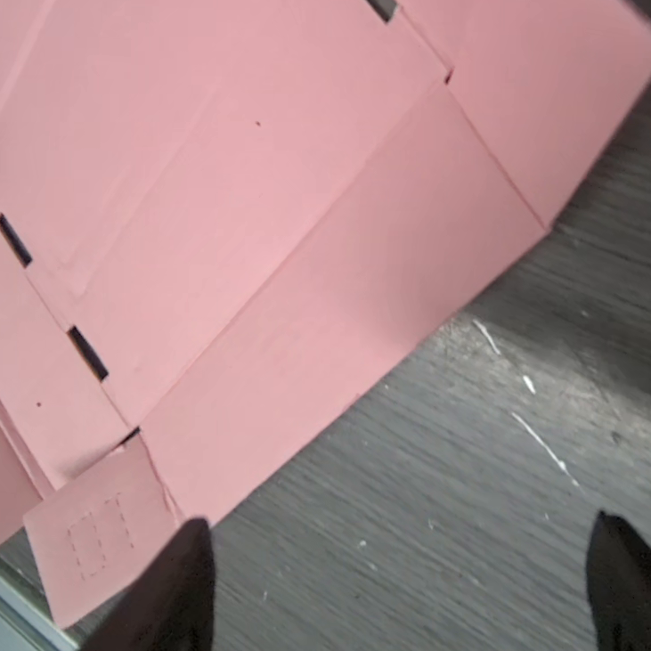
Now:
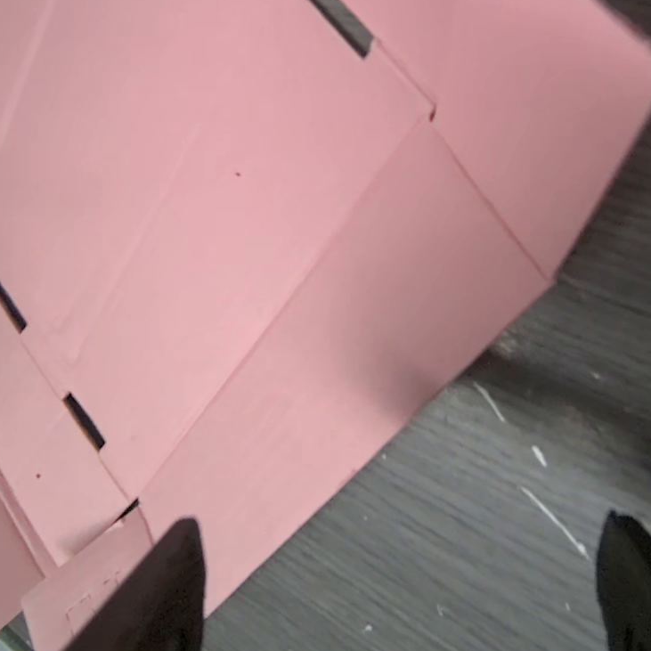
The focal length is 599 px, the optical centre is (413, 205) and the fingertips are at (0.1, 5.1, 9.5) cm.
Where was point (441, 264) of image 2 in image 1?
[450, 211]
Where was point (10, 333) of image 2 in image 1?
[14, 267]
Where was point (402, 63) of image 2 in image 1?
[422, 29]
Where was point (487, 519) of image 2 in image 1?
[478, 441]
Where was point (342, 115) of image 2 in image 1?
[361, 74]
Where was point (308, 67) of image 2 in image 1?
[332, 28]
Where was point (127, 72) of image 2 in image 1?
[156, 22]
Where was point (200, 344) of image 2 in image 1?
[216, 280]
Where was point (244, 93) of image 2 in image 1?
[272, 48]
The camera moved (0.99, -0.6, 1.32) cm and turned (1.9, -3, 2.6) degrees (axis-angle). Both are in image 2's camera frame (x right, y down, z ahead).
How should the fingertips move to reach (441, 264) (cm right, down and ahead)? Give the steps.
Match in image 1: (450, 211)
Lens distortion: small
With the camera's turn undone = (450, 211) rotated by (-1.9, 3, -2.6) degrees = (482, 229)
Shift in x = 482 - 441 = 41 px
Pixels from centre = 482 - 413 = 69 px
Depth = (focal length * move right - pixels from centre * move ahead) / shift = (599 * 0.99 - 69 * 1.32) / 41 = (593.01 - 91.08) / 41 = 501.93 / 41 = 12.2 cm
Right of the camera = (x - centre x) * depth / focal length = (441 - 413) * 12.2 / 599 = 0.6 cm
Down from the camera = (y - centre y) * depth / focal length = (264 - 205) * 12.2 / 599 = 1.2 cm
From the fingertips = (right, down, depth) - fingertips = (0.6, 1.2, 12.2) - (0.1, 5.1, 9.5) = (0.5, -3.9, 2.7) cm
Between the fingers? no
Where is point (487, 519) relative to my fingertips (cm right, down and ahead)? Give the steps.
Match in image 1: (478, 441)
Lens distortion: small
With the camera's turn undone = (478, 441) rotated by (-1.9, 3, -2.6) degrees = (522, 462)
Shift in y = 462 - 519 = -57 px
Pixels from centre = 462 - 205 = 257 px
Depth = (focal length * move down - pixels from centre * move ahead) / shift = (599 * (-0.6) - 257 * 1.32) / (-57) = (-359.4 - 339.24) / (-57) = -698.64 / (-57) = 12.3 cm
Right of the camera ~ 1.5 cm
Down from the camera ~ 6.0 cm
From the fingertips = (right, down, depth) - fingertips = (1.5, 6.0, 12.3) - (0.1, 5.1, 9.5) = (1.4, 0.9, 2.8) cm
Between the fingers? no
